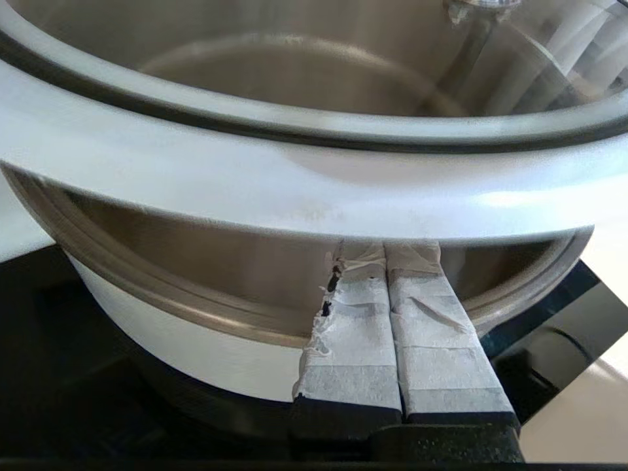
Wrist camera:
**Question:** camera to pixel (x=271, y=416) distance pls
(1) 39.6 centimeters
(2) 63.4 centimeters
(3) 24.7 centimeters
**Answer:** 3

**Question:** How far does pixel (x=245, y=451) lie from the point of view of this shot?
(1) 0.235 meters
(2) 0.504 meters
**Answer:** 1

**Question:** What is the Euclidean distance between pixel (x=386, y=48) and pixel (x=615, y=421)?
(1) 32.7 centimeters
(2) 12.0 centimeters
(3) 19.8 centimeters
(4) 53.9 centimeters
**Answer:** 1

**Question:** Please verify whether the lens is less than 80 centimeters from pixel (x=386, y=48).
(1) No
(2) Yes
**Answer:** 2

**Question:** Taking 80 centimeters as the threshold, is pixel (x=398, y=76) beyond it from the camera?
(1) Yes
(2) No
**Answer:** 2

